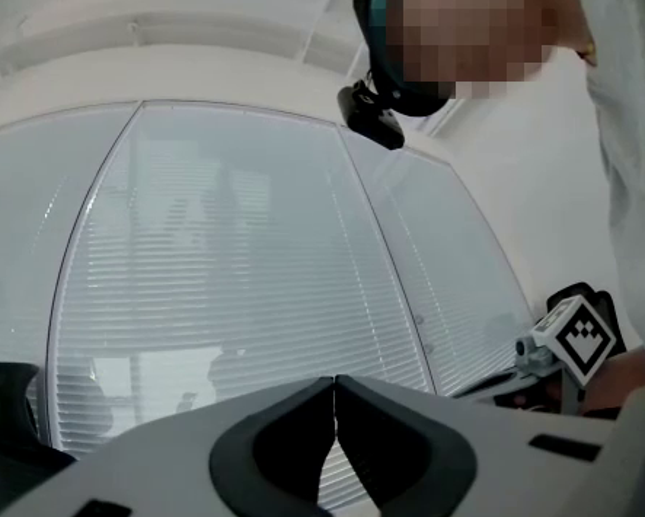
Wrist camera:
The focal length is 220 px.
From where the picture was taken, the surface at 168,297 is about 51.5 cm away.
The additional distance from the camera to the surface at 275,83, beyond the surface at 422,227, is 26.2 cm.
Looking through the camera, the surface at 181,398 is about 41.3 cm away.
